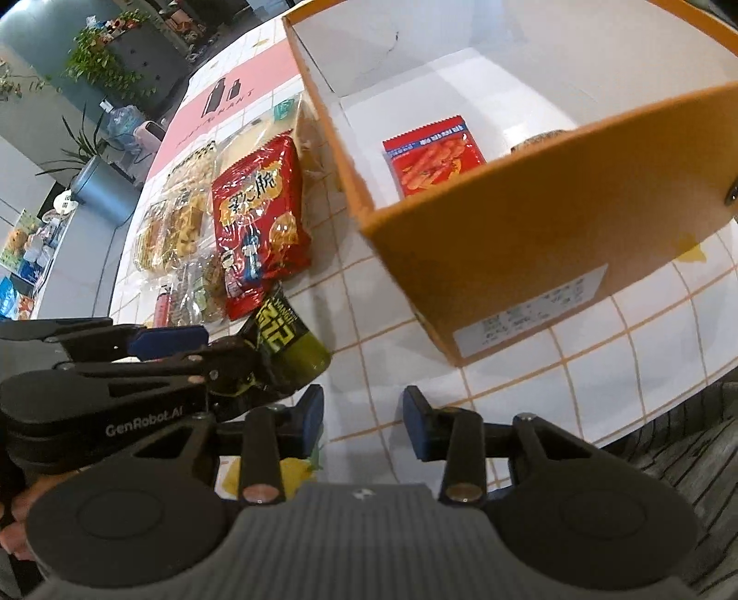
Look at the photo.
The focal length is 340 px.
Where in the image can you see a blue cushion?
No blue cushion visible

Is a small red packet visible? Reply YES or NO.
YES

